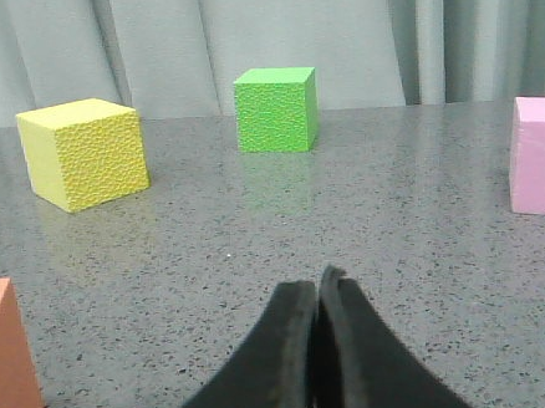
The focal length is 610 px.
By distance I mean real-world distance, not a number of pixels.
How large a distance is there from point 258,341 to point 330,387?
1.4 centimetres

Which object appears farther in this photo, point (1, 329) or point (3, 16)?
point (3, 16)

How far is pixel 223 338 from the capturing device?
0.28m

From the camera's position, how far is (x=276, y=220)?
0.39 m

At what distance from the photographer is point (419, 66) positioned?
0.63m

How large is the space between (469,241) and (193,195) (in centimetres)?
19.5

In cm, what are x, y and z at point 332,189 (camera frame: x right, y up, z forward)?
(4.3, 1.0, 43.0)

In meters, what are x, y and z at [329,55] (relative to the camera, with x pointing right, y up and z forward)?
(0.058, 0.154, 0.624)

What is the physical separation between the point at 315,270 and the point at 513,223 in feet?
0.42

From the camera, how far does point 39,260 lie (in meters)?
0.36

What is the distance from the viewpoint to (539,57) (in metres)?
0.64

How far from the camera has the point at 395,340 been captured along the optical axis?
0.09 metres

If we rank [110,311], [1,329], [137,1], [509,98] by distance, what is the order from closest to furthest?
[1,329]
[110,311]
[137,1]
[509,98]

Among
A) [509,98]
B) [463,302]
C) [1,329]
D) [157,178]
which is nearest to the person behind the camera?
[1,329]

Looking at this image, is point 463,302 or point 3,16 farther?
point 3,16

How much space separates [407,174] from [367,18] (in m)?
0.23

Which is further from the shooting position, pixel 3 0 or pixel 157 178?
pixel 3 0

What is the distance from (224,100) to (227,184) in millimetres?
217

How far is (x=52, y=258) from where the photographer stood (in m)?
0.37

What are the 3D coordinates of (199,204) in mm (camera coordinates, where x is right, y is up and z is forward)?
(-50, 0, 422)

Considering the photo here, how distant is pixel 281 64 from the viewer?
0.63 meters

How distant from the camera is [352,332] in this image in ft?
0.31

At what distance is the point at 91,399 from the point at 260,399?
0.19 m
